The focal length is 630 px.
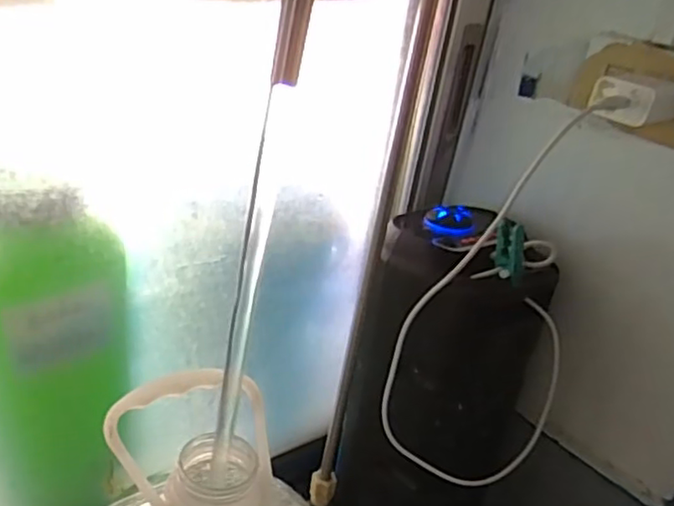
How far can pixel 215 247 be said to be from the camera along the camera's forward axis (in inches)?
23.09

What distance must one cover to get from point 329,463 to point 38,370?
323mm

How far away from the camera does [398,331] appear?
0.61 metres

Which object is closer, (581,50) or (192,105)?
(192,105)

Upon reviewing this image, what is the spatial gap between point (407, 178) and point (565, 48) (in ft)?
0.60

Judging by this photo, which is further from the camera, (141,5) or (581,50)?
(581,50)

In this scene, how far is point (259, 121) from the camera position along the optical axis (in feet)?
1.81

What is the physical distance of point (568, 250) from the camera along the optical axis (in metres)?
0.66

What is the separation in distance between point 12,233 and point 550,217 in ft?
1.64

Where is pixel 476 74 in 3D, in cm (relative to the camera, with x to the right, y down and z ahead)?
(13.5, -17.5, 69.5)

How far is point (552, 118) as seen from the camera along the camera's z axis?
0.65 meters

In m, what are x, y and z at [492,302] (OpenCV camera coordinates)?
(0.150, 0.054, 0.653)

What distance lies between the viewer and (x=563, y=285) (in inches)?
26.28

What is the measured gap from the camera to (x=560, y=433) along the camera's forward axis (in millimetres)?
697

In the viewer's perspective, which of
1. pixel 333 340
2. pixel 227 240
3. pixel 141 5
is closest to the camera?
pixel 141 5

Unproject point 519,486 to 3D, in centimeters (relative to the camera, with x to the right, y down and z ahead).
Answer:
(21.0, 27.8, 74.4)

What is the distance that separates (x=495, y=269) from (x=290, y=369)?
0.29m

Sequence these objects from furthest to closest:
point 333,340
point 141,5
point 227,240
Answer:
point 333,340
point 227,240
point 141,5

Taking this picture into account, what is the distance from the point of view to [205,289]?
0.60 metres

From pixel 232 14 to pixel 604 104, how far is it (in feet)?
0.99

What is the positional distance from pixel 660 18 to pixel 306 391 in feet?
1.66

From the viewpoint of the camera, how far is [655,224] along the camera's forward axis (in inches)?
23.33
